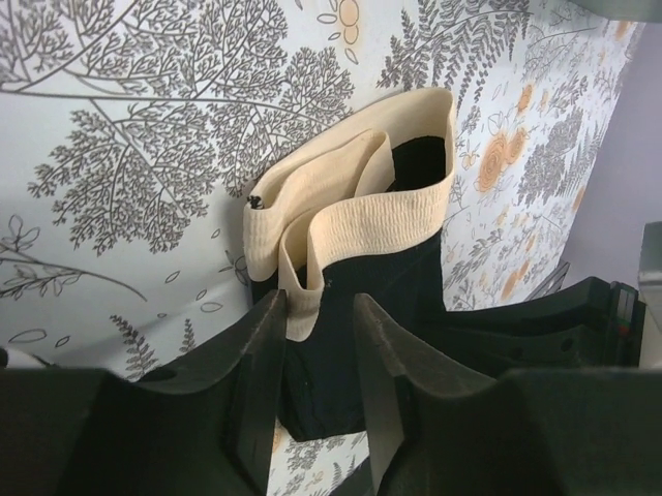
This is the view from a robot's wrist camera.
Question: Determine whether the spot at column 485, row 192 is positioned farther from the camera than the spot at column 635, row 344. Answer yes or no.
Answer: Yes.

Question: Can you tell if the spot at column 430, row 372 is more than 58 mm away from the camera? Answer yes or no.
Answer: Yes.

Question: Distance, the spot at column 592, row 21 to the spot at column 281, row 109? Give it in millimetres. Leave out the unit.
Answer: 356

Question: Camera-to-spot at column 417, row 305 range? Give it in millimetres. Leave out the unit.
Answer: 277

